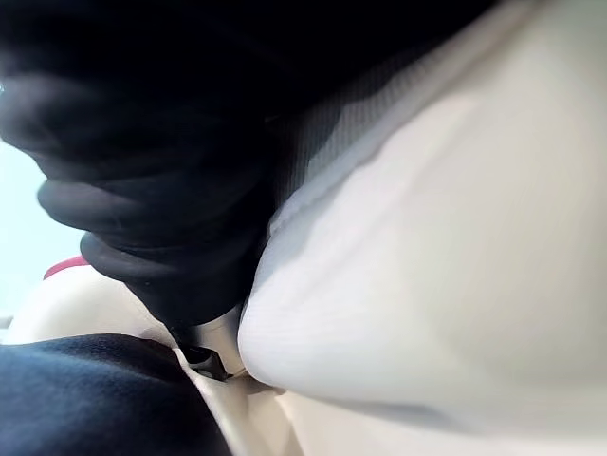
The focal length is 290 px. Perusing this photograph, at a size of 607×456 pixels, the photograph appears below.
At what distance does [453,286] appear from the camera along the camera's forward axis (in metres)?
0.08

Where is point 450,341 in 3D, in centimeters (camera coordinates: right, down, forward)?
(4.6, 3.1, 8.5)

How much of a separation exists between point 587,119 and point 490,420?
9.5 cm

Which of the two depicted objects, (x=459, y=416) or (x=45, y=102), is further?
(x=459, y=416)

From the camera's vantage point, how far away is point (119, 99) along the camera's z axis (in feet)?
0.25

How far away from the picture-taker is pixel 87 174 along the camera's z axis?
9.1 cm

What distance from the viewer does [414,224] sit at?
0.280 feet

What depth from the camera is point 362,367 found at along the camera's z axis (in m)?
0.10

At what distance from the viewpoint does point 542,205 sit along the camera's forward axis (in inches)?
2.80

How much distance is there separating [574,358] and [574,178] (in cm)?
4.9

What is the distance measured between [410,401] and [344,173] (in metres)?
0.09

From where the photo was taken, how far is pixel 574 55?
0.210 feet

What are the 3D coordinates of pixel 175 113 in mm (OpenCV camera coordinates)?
(-36, -37, 85)

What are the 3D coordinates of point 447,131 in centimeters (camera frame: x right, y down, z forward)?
(4.2, -3.0, 8.0)

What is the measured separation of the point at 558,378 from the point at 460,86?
0.284 ft

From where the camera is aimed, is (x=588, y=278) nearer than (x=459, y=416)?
Yes

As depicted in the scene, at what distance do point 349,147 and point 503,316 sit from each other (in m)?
0.07

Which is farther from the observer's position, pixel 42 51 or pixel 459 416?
pixel 459 416

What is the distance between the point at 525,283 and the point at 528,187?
0.03 m

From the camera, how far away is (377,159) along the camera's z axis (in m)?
0.09

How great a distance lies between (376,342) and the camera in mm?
95
